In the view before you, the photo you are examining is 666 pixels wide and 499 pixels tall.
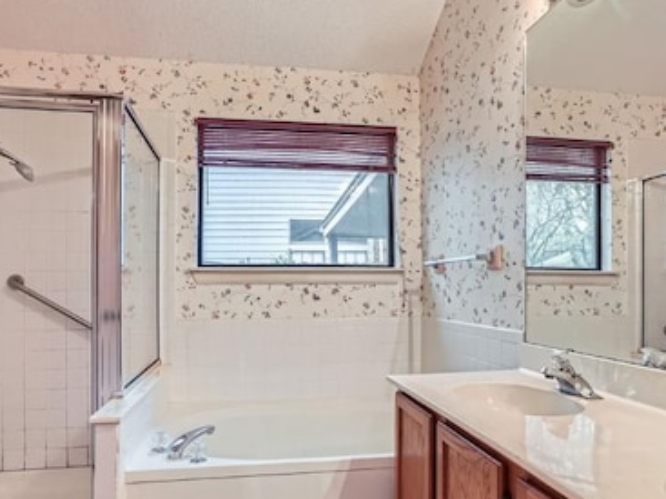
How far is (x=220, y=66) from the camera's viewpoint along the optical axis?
8.85ft

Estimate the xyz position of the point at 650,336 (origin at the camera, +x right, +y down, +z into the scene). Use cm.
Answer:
(90, 25, 135)

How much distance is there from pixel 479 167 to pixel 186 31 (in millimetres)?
1642

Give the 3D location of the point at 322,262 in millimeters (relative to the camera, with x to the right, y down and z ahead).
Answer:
(-68, 87, 2754)

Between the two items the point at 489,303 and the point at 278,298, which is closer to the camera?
the point at 489,303

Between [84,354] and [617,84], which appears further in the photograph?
[84,354]

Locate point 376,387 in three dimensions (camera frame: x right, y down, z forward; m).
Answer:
(0.25, 0.81, 2.72)

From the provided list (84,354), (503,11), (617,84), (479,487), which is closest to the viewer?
(479,487)

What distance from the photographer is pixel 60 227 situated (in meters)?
2.52

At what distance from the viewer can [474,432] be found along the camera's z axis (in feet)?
3.52

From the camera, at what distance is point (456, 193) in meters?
2.41

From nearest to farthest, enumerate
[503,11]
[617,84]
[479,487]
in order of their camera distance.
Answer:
[479,487]
[617,84]
[503,11]

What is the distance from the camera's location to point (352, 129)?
2.81 m

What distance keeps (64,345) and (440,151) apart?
2.26m

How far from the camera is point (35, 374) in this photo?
95.7 inches

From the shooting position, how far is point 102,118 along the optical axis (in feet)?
6.00

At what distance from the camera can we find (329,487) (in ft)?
5.68

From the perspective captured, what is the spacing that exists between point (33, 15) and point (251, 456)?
2415 mm

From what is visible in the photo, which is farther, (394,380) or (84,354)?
(84,354)

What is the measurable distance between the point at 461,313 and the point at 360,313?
0.63 metres

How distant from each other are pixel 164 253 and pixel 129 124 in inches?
30.0

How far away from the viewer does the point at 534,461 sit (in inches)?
34.2

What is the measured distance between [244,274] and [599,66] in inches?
72.5
